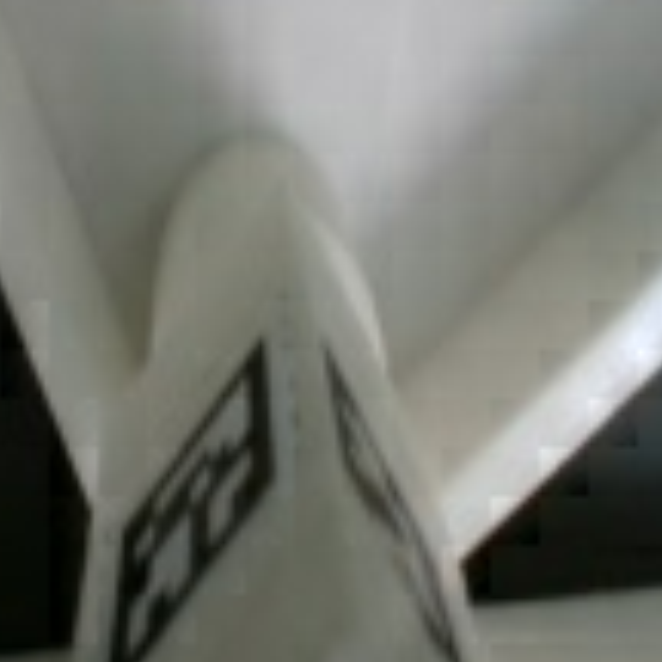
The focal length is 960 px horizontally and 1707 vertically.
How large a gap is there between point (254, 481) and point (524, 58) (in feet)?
0.280

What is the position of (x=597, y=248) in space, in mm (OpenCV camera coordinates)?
(40, -7, 155)

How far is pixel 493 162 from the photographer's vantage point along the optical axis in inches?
6.26

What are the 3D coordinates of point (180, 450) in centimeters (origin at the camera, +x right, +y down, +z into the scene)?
(-1.6, 0.7, 10.4)

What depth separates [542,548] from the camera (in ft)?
0.578

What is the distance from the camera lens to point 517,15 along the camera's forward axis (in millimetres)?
155

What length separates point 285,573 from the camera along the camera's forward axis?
0.244 feet

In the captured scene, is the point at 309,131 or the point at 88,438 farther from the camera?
the point at 309,131

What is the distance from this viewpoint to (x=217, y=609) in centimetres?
7.9

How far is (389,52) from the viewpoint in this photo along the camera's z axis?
0.153 metres

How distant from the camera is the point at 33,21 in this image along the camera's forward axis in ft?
0.474

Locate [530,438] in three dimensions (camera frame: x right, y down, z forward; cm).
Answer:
(2.8, 0.9, 14.3)

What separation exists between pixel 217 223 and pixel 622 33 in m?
0.066

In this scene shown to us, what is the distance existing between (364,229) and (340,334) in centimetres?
5.1

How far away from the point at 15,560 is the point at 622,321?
0.099 m

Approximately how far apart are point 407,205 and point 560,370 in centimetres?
2.9

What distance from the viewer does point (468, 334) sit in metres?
0.163

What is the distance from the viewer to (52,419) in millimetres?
159
